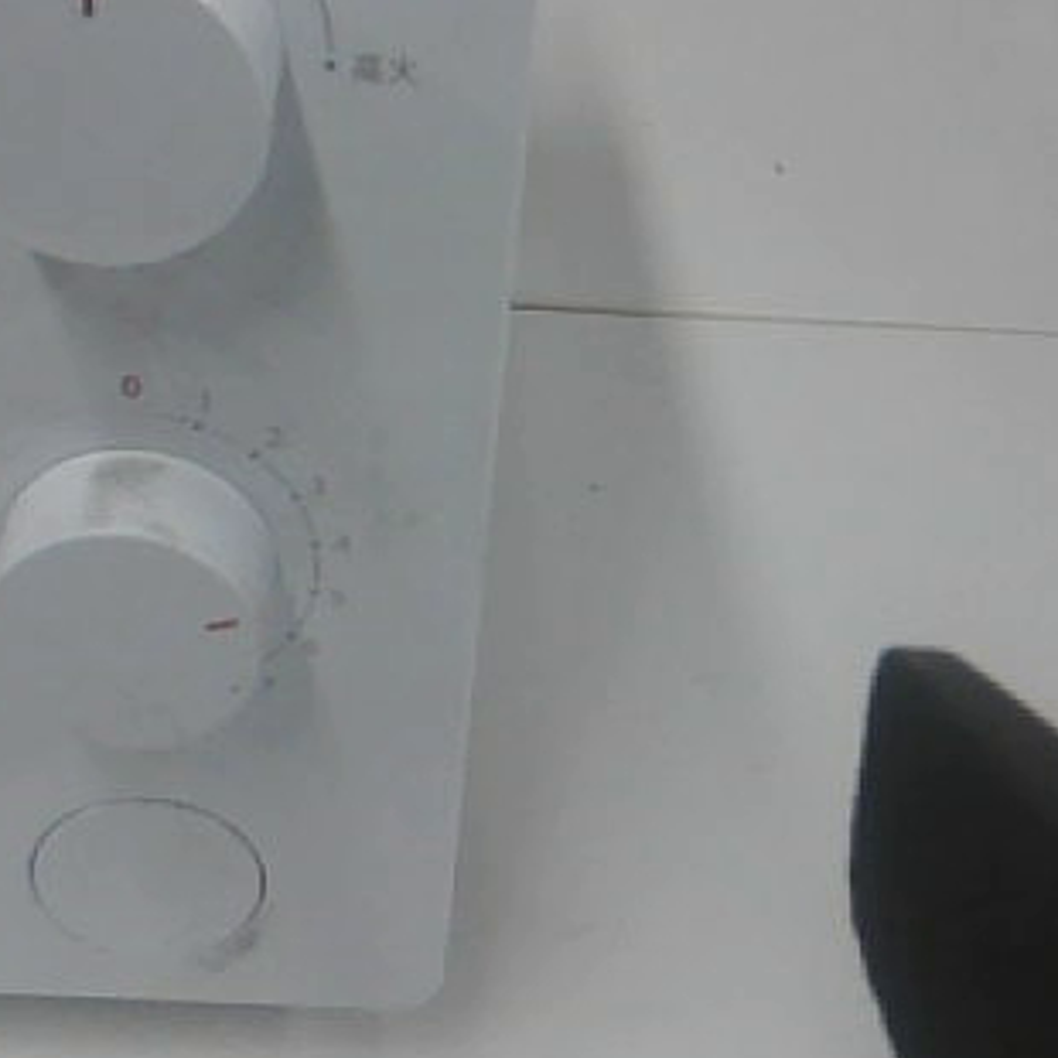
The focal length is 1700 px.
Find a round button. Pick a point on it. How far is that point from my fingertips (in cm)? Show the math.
Where the fingertips would meet: pixel (393, 754), depth ≈ 12.0 cm
Round button: pixel (145, 878), depth ≈ 26.0 cm
Forward = object depth − fingertip depth = 26.0 − 12.0 = 14.0 cm
Right of the fingertips ≈ -3.7 cm
Down from the fingertips ≈ 5.5 cm
Distance = √(forward² + right² + down²) = √(14.0² + (-3.7)² + 5.5²) = 15.5 cm
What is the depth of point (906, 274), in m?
0.530
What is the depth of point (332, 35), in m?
0.192
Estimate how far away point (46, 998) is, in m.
0.295
